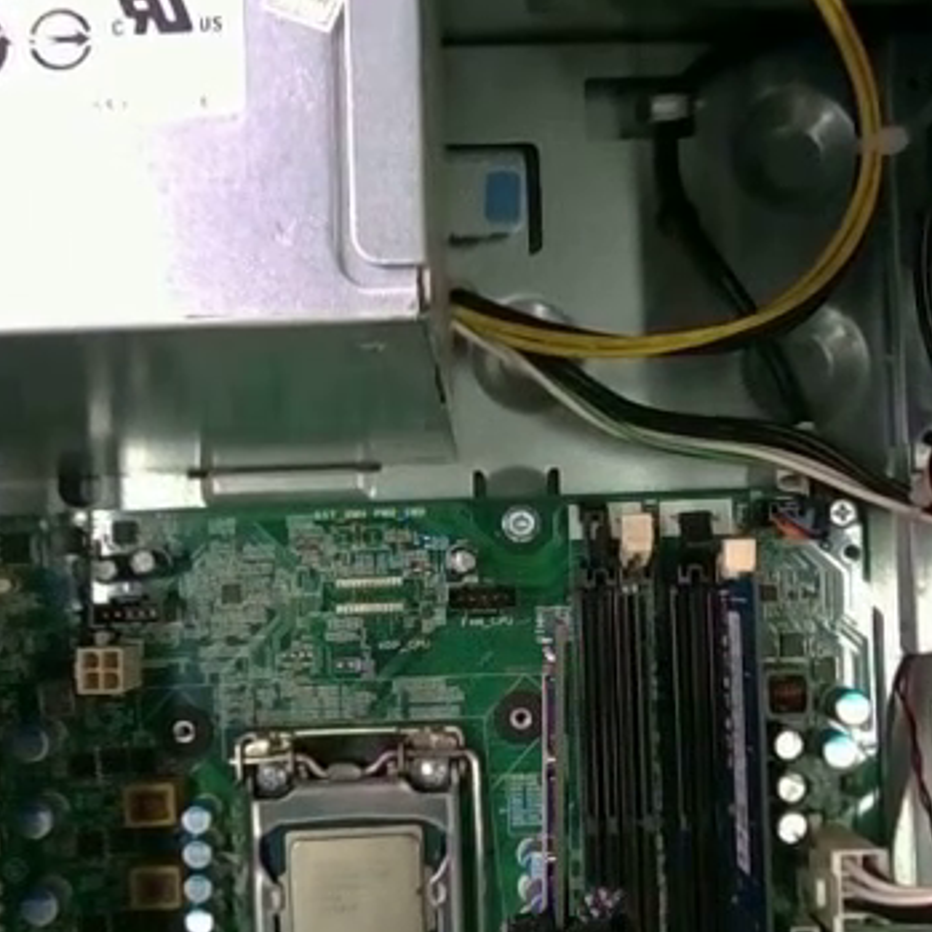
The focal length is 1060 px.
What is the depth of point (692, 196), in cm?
25.0
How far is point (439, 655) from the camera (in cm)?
23.6
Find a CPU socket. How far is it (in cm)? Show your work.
Location: (353, 807)
Endpoints: (253, 887), (466, 870)
Size in the image = √((466 - 253)² + (887 - 870)²) = 214 px
Physical size ≈ 4.6 cm
Distance from the camera = focal length · physical size / size in the image = 1060 · 4.6 / 214 = 22.8 cm
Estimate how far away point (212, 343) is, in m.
0.10
